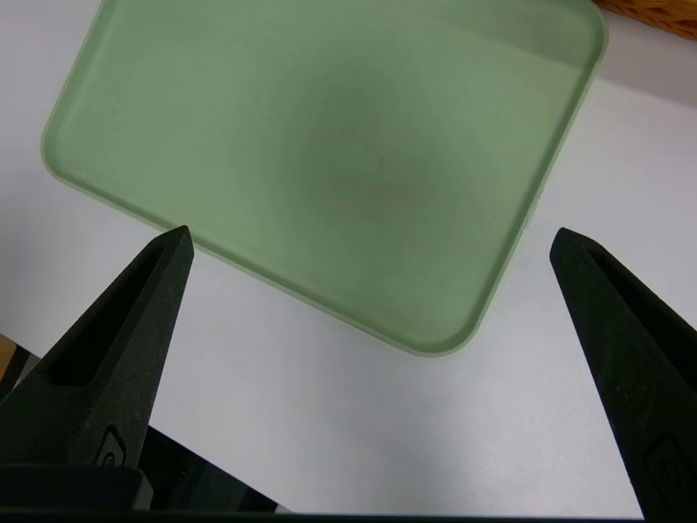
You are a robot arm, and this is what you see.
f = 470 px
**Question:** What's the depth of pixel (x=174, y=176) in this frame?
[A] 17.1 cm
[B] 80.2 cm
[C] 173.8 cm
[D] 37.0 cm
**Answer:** [D]

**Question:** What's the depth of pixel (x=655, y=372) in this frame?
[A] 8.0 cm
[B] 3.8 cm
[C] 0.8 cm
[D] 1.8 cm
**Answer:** [A]

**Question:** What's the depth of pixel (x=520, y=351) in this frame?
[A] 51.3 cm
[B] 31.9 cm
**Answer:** [B]

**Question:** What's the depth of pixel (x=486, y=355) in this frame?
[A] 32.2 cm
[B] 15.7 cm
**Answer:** [A]

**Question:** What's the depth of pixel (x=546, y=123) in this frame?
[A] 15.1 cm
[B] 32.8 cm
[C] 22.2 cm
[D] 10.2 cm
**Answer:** [B]

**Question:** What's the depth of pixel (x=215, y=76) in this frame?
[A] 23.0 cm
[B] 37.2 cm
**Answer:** [B]

